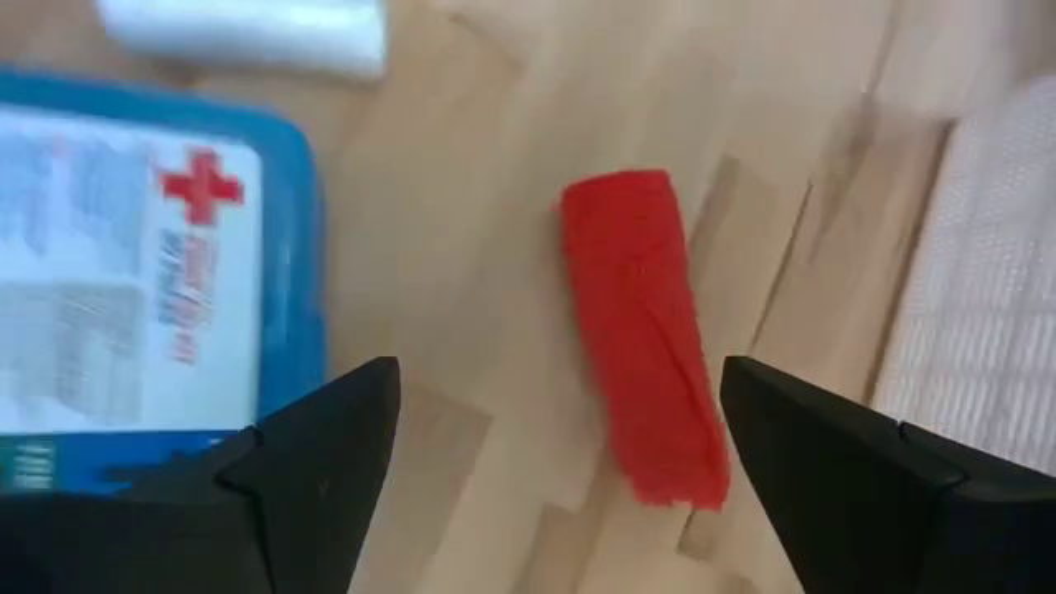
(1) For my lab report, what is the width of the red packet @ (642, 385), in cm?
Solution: 3.9 cm
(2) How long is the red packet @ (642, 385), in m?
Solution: 0.118 m
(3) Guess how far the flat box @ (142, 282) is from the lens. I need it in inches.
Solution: 4.8 in
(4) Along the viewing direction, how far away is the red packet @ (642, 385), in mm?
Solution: 183 mm
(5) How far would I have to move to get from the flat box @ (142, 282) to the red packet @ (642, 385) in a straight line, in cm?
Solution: 14.6 cm
